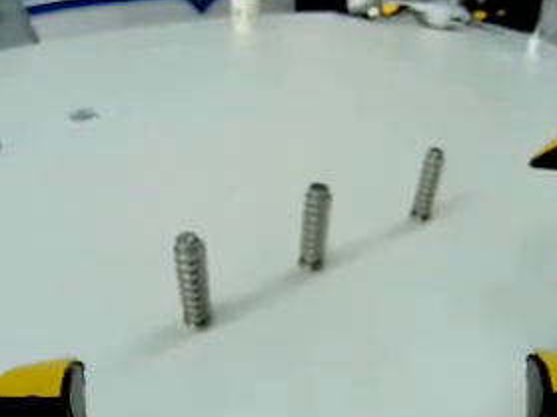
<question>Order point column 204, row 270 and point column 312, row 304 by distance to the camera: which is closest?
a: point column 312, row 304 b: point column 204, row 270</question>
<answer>b: point column 204, row 270</answer>
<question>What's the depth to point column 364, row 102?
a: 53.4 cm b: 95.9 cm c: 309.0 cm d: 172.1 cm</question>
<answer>a: 53.4 cm</answer>
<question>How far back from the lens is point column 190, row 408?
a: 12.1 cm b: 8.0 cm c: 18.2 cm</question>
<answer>c: 18.2 cm</answer>
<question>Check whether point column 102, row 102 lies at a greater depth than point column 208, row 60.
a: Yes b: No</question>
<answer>b: No</answer>
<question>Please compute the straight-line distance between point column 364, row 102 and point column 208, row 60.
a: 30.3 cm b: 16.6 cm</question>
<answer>a: 30.3 cm</answer>
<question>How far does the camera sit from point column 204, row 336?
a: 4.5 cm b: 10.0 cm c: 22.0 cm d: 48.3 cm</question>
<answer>c: 22.0 cm</answer>
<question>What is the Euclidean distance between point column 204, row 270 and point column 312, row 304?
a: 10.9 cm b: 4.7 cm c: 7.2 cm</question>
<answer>c: 7.2 cm</answer>
